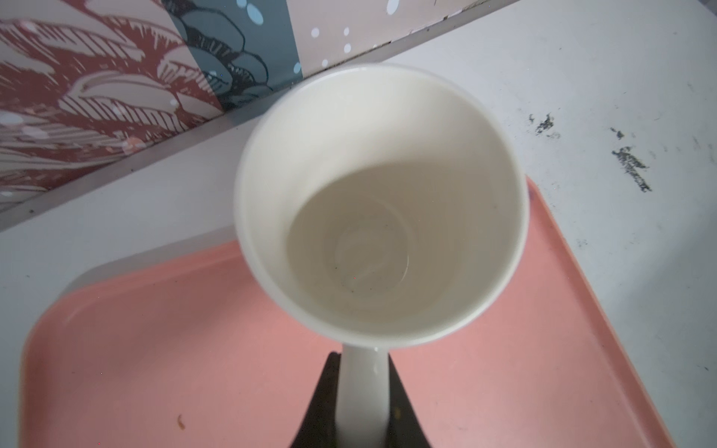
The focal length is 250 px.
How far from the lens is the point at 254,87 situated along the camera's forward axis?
9.91 inches

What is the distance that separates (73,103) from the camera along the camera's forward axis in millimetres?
185

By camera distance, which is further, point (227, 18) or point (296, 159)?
point (227, 18)

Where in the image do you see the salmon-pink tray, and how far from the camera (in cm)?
(155, 349), 16.9 cm

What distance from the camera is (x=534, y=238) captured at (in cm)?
21.6

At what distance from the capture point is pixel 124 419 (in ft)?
0.516

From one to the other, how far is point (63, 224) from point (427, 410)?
295 mm

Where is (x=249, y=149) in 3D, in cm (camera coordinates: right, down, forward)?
(-3.1, -1.9, 7.3)

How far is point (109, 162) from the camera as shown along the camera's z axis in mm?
229

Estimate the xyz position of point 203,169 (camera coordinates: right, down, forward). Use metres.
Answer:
(-0.129, -0.039, 0.212)

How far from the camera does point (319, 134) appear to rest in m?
0.095

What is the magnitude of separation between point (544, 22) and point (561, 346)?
337 millimetres

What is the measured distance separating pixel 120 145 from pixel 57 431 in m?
0.198

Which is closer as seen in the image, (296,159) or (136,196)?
(296,159)

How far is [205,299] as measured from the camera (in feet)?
0.590

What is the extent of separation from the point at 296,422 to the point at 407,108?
18.6 cm

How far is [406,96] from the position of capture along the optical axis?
8.8 cm
